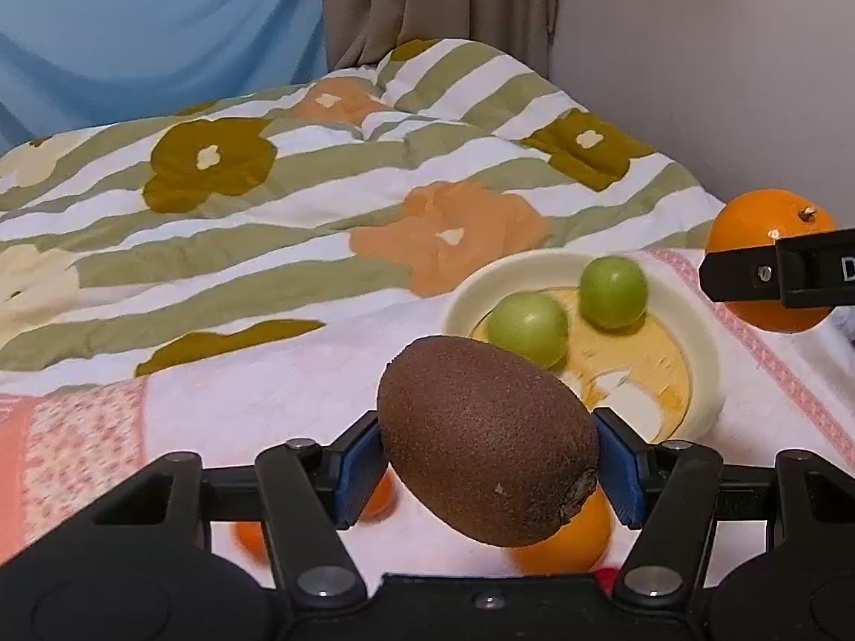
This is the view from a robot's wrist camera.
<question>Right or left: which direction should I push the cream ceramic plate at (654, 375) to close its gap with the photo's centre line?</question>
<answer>left</answer>
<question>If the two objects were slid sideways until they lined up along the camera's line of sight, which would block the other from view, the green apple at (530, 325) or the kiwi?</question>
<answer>the kiwi</answer>
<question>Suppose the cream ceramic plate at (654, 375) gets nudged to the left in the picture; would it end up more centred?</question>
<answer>yes</answer>
